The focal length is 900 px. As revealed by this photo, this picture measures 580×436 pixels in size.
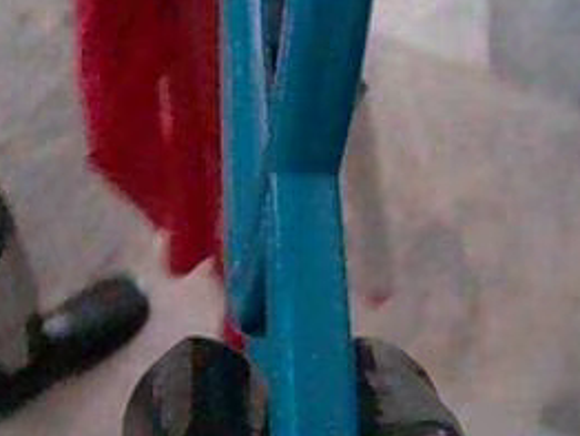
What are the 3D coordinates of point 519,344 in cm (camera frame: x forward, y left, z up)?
(71.3, -18.0, -10.1)

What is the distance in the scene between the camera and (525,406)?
27.24 inches

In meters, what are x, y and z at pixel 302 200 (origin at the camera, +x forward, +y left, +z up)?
(0.076, -0.001, 0.001)

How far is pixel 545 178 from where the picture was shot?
0.77 metres

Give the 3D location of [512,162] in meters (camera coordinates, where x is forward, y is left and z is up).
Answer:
(0.779, -0.186, 0.045)

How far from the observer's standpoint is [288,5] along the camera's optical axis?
0.243 feet

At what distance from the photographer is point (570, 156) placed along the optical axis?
30.62 inches

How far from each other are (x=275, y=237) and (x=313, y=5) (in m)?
0.02

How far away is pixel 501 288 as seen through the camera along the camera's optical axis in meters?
0.73

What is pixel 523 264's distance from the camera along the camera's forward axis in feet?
2.43

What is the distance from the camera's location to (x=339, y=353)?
7.0 centimetres

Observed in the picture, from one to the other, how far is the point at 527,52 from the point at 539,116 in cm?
6.5

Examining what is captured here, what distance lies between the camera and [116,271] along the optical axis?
772 millimetres

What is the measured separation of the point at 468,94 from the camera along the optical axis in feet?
2.66

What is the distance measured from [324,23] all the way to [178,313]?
27.21 inches

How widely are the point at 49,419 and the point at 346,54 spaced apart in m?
0.71
